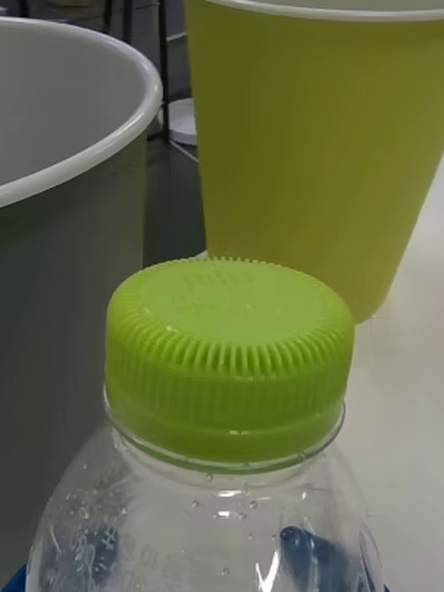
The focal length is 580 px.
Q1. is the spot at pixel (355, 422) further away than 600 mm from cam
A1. Nope.

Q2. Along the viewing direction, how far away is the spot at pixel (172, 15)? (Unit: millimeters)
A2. 2805 mm or so.

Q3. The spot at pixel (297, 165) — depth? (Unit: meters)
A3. Approximately 0.370 m.

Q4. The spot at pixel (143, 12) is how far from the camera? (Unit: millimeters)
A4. Roughly 2851 mm.

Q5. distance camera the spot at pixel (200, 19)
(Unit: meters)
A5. The spot at pixel (200, 19) sits about 0.349 m away.

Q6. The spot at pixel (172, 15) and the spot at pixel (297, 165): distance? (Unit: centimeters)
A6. approx 272.7 cm

